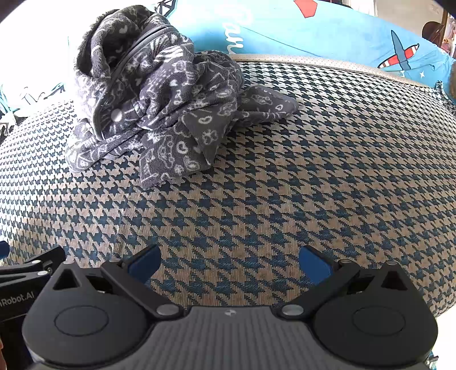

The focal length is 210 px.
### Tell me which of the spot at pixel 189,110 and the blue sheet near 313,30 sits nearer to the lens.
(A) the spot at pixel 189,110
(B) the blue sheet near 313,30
A

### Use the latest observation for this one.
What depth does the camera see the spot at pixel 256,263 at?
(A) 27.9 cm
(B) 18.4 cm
B

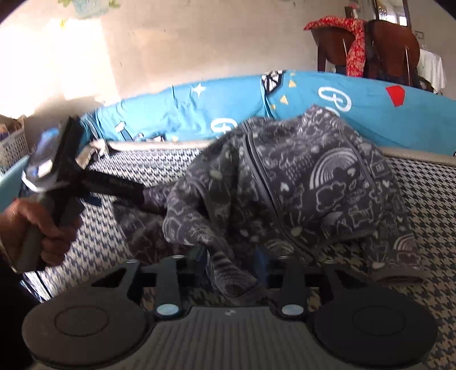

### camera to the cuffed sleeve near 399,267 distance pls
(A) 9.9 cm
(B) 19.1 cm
B

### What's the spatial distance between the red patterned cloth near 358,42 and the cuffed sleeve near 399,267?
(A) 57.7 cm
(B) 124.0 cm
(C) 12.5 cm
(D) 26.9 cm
B

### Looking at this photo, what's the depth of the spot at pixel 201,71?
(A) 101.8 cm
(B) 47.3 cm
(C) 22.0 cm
A

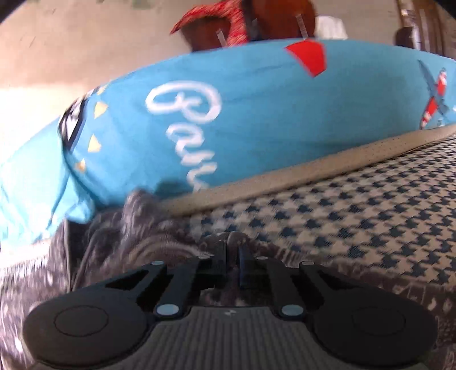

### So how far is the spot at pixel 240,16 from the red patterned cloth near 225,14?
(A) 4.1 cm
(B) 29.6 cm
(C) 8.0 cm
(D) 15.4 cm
C

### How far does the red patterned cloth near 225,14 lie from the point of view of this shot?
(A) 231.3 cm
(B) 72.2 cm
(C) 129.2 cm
B

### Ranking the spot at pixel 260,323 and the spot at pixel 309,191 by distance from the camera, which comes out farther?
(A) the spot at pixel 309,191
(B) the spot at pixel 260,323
A

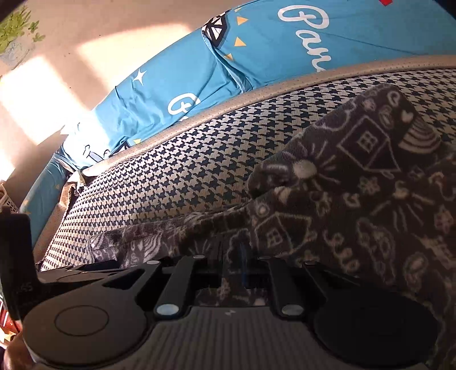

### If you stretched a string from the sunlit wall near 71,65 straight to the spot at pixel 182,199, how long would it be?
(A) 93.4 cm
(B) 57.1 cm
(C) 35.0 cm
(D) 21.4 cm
A

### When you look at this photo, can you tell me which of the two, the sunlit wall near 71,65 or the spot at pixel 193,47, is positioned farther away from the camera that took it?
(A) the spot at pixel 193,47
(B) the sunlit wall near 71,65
B

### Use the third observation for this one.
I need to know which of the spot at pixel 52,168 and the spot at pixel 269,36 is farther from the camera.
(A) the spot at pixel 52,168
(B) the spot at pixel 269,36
B

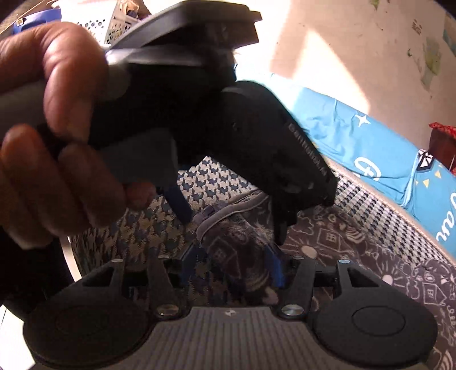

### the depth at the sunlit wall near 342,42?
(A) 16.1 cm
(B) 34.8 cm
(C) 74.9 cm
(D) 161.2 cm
C

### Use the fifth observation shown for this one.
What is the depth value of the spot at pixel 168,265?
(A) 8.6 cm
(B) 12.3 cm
A

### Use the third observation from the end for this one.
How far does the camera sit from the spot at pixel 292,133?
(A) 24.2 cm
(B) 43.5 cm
A

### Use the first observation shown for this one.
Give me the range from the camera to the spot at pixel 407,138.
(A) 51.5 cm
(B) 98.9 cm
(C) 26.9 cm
C

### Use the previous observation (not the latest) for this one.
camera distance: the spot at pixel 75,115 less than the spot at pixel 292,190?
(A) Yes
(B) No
B

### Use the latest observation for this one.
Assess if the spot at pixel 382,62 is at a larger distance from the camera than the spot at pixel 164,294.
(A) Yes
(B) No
A

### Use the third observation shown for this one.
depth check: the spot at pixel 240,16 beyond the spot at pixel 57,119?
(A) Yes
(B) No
A

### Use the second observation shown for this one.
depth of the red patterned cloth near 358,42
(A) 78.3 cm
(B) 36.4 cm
A

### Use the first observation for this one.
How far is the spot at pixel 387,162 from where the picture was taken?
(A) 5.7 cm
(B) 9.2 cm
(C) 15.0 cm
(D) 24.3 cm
D

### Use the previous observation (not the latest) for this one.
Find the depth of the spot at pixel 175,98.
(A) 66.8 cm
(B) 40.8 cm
B

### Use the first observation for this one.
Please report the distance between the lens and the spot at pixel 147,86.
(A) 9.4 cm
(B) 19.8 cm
B

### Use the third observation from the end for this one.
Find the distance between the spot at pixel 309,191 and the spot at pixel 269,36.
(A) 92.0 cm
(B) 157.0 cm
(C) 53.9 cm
A

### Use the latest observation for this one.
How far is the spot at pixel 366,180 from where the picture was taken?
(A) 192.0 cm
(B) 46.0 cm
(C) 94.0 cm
B

